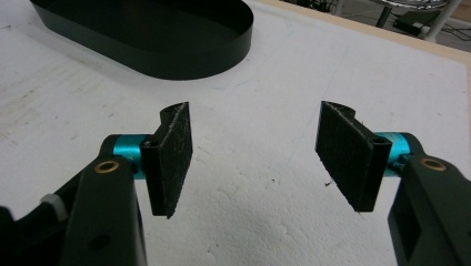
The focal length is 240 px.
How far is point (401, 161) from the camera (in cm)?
7.9
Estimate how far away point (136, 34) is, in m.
0.291
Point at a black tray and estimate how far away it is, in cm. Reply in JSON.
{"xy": [180, 39], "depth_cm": 28.7}
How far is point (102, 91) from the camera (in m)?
0.224
